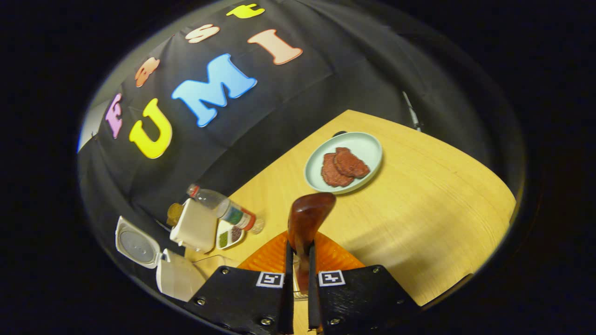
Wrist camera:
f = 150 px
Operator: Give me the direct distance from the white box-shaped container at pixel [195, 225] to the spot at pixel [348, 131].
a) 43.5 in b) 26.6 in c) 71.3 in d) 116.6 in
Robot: b
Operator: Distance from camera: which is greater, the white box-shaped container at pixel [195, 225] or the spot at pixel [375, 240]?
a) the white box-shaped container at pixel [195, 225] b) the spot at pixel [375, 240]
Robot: a
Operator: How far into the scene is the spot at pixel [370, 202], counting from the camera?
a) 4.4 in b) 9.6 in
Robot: b
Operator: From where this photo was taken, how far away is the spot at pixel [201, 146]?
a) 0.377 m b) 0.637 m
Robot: b
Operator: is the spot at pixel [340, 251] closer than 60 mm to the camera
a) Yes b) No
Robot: b
